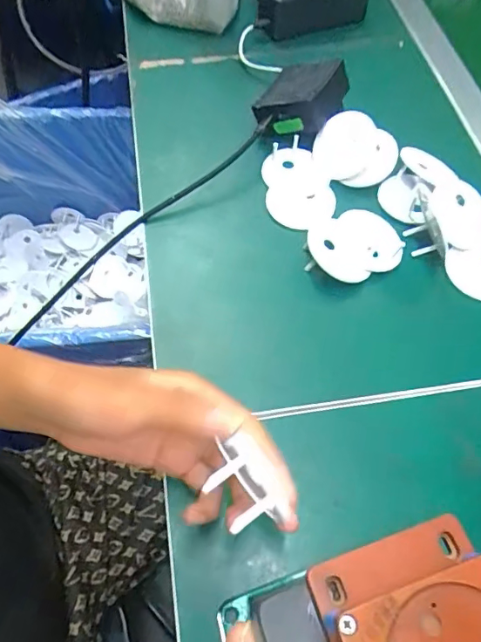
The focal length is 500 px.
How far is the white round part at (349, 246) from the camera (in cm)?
43.3
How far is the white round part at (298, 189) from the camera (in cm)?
47.4
